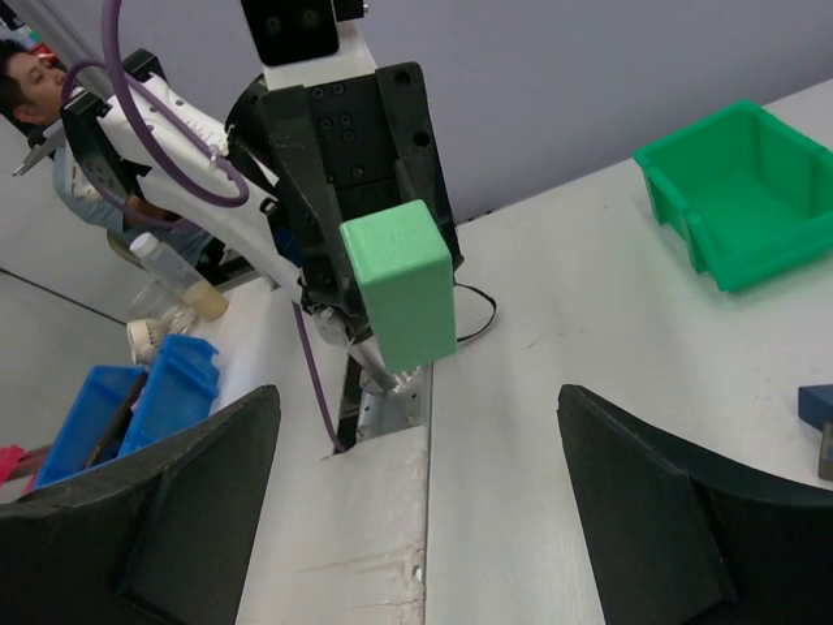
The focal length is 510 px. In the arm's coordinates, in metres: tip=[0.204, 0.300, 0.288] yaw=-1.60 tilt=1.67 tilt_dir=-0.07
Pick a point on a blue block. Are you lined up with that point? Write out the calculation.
Blue block: at (814, 397)
Spot straight below the gripper: below the image
Error right in the image ≈ 0.170 m
Error up in the image ≈ 0.113 m
Image right, in the arm's axes = (cos(yaw), sin(yaw)) = (cos(-1.60), sin(-1.60)) = (-0.029, -1.000)
Image up, in the arm's axes = (-sin(yaw), cos(yaw)) = (1.000, -0.029)
Move = error right × image right + error up × image up = 0.170 × (-0.029, -1.000) + 0.113 × (1.000, -0.029) = (0.108, -0.173) m
Goal = tip + move = (0.204, 0.300) + (0.108, -0.173) = (0.312, 0.127) m
Length of the move = √(0.108² + (-0.173)²) = 0.204 m
Lined up (within 0.02 m)? 0.204 ≥ 0.02, so no
